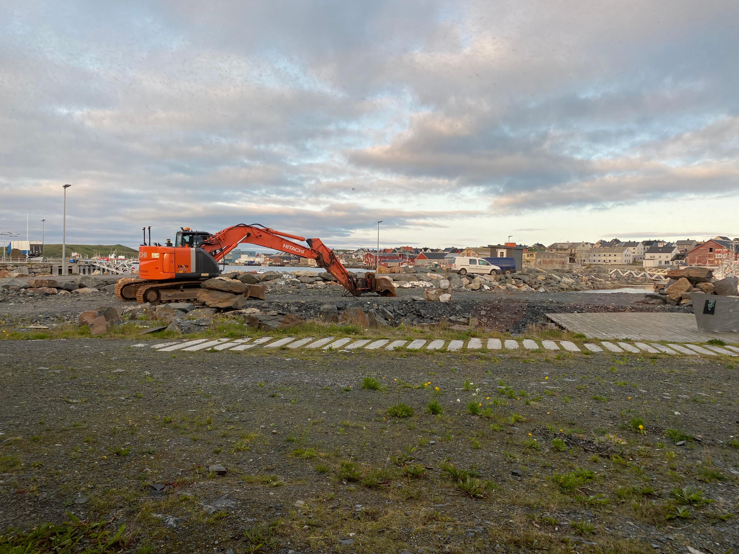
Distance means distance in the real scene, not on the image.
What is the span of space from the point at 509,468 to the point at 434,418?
52.1 inches

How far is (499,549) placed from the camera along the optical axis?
2641 millimetres

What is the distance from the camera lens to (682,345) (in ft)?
32.5

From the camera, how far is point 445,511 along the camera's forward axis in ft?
10.0

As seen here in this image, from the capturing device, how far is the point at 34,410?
4973 mm

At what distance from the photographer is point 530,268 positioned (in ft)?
190

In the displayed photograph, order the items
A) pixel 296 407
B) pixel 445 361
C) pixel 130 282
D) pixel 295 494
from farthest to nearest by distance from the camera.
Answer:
pixel 130 282 > pixel 445 361 > pixel 296 407 > pixel 295 494

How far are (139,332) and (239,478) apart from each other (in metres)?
9.09

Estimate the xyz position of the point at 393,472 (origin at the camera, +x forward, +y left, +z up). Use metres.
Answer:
(3.64, -0.20, -1.60)

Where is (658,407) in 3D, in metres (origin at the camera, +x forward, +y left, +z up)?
(5.38, -3.50, -1.58)

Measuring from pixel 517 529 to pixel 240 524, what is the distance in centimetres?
176

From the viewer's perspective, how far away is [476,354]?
29.0 feet

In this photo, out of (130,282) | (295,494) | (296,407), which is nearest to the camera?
(295,494)

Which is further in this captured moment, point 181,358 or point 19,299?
point 19,299

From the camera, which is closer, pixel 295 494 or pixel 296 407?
pixel 295 494

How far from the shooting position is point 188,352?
29.6ft

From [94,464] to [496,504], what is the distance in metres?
3.18

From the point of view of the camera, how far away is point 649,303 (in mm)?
21547

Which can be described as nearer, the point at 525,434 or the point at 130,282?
the point at 525,434

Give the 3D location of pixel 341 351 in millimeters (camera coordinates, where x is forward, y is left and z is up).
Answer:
(9172, 574, -1545)

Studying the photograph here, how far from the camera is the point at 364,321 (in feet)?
44.1

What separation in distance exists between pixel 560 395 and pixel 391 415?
2422 millimetres

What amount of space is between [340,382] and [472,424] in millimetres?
2416
